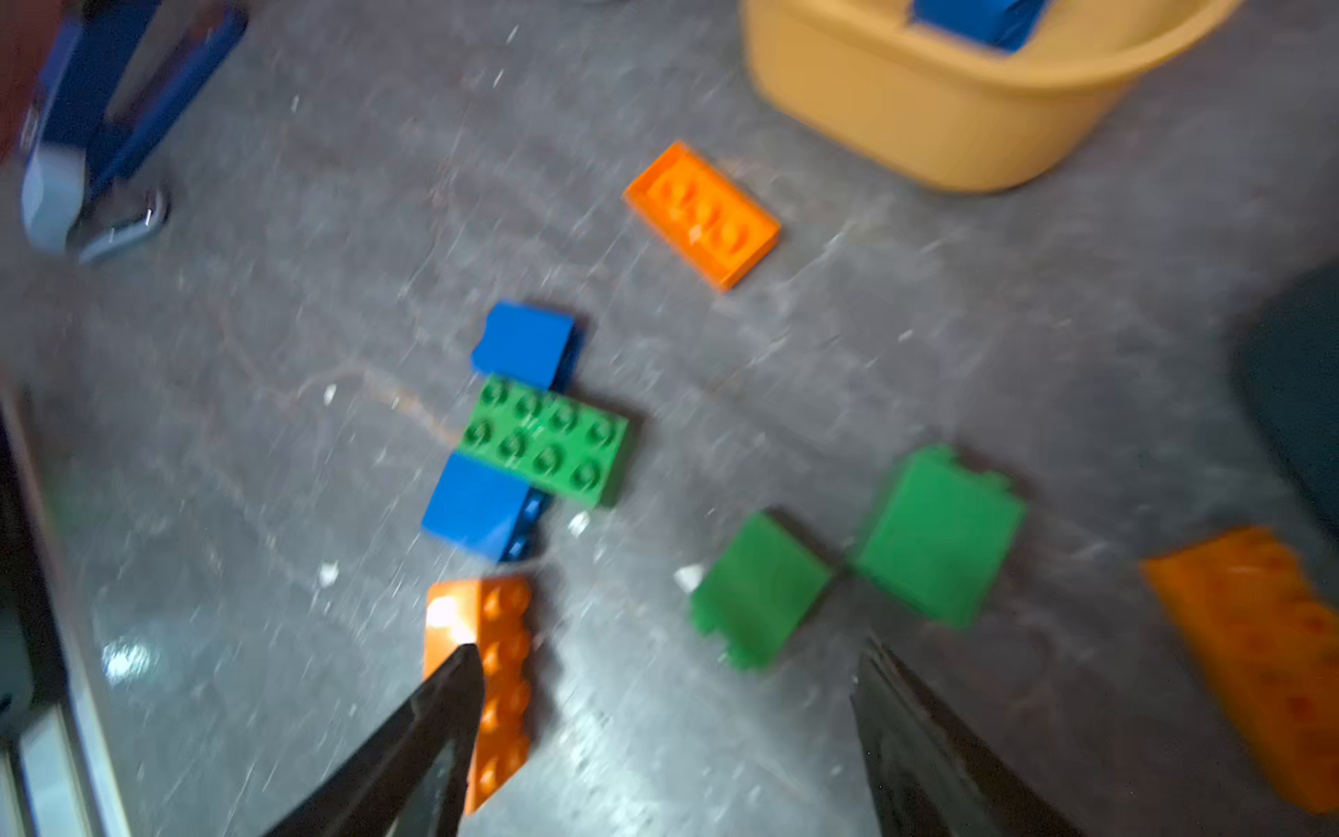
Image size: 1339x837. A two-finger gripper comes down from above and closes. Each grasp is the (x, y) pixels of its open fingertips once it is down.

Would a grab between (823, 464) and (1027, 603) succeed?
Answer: Yes

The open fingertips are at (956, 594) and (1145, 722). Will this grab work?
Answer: No

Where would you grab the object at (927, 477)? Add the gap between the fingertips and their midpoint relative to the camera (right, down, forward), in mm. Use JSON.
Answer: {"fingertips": [[840, 489], [997, 588]], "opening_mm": 55, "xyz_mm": [86, 41, 159]}

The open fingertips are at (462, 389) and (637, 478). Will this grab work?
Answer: Yes

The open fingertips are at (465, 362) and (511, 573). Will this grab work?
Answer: No

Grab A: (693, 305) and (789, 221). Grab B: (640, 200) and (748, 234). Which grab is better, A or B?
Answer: A

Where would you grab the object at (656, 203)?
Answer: [[656, 269], [748, 183]]

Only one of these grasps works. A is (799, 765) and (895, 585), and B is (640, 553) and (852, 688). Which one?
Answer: B

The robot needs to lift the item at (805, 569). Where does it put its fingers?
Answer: [[697, 536], [817, 650]]

